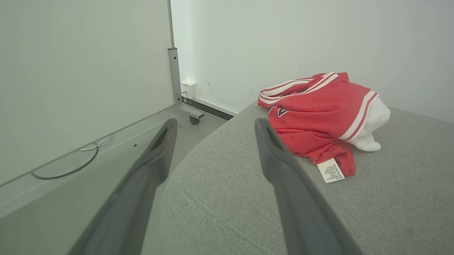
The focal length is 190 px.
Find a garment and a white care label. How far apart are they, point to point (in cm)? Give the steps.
Garment: pixel (328, 112), depth: about 29.4 cm
White care label: pixel (331, 174), depth: about 27.0 cm
Offset across the image: about 8.9 cm
Depth offset = 29.4 - 27.0 = 2.4 cm
Distance = sqrt(offset across the image^2 + depth offset^2) = sqrt(8.9^2 + 2.4^2) = 9.2 cm
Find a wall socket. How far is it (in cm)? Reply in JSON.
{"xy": [187, 84], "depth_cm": 107.7}
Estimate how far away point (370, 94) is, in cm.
32.6
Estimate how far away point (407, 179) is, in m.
0.256
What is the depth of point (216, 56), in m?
0.947
